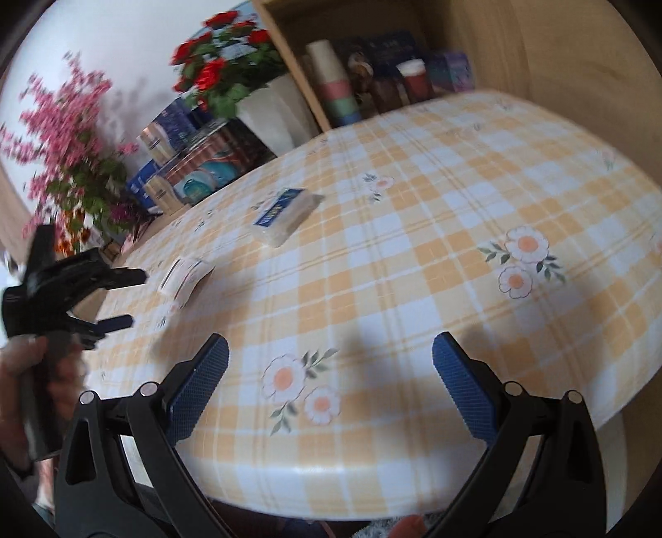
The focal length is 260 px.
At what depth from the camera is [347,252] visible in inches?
9.14

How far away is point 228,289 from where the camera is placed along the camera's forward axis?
275 millimetres

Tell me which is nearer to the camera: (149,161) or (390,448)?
(390,448)

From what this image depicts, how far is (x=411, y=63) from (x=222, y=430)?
693 millimetres

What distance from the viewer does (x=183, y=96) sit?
0.669 meters

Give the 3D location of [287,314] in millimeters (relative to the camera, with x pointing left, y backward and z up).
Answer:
(38, -214, -42)

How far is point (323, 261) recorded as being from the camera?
23.8 cm

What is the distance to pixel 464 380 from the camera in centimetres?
7.8

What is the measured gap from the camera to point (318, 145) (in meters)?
0.469

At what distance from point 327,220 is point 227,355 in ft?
0.652

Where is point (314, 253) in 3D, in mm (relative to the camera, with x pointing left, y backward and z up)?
(17, -252, 12)

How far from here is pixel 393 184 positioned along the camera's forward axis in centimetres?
27.5

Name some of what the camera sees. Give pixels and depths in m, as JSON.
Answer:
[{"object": "tissue pack", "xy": [286, 215], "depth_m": 0.280}, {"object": "carton", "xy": [184, 278], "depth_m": 0.317}]

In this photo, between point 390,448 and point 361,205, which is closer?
point 390,448

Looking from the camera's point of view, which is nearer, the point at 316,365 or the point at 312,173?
the point at 316,365

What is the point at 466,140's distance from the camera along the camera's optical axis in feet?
0.923

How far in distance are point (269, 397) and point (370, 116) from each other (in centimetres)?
60.6

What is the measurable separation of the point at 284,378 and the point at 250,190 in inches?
15.10
